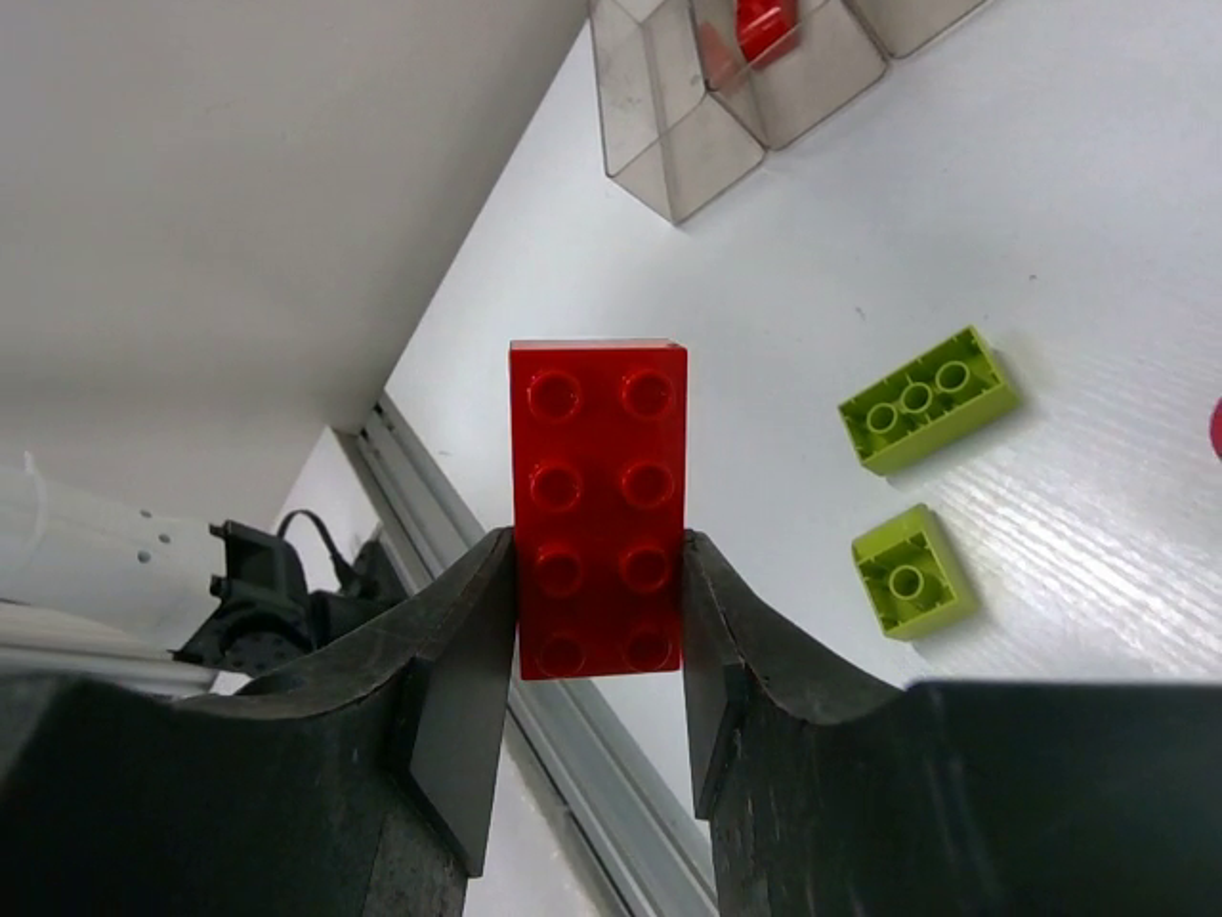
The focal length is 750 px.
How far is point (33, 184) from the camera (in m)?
0.56
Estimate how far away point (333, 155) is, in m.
0.65
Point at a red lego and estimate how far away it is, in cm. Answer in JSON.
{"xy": [600, 405], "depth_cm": 12.8}
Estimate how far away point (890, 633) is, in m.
0.28
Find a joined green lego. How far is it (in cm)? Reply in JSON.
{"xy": [951, 390], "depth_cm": 29.4}
